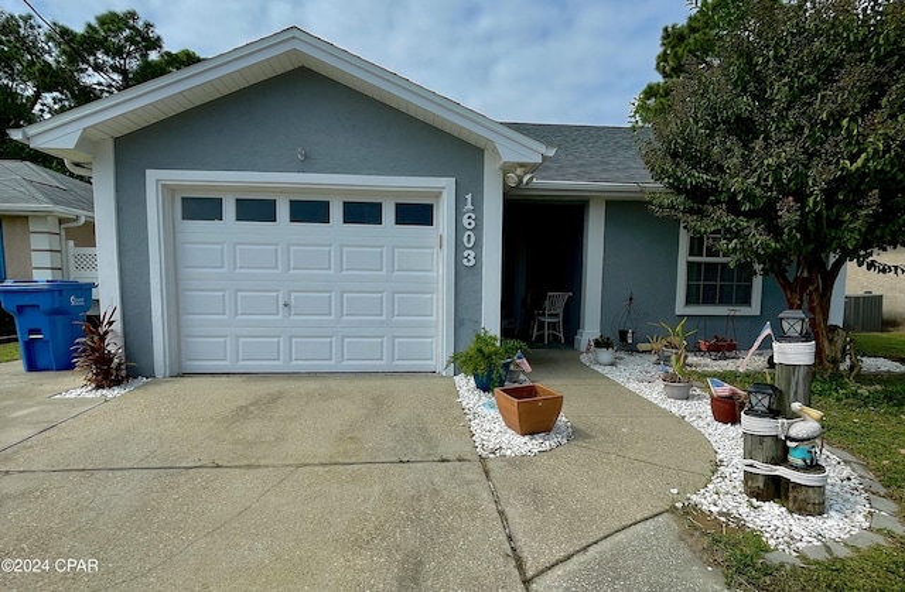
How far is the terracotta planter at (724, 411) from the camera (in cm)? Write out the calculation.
Opposite edges: (710, 404), (744, 404)
True size ≈ 31.8 cm
Size in pixels = 744 − 710 = 34 px
Focal length ≈ 440 px
Depth = focal length × true size / size in pixels = 440 × 31.8 / 34 = 411.5 cm
